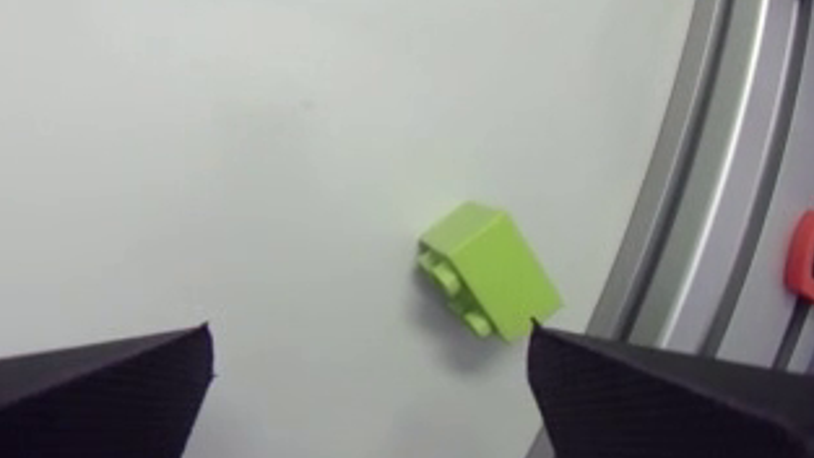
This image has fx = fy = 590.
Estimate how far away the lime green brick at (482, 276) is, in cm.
15.5
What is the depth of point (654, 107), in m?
0.19
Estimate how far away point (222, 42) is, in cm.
16.3
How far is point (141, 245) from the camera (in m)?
0.16
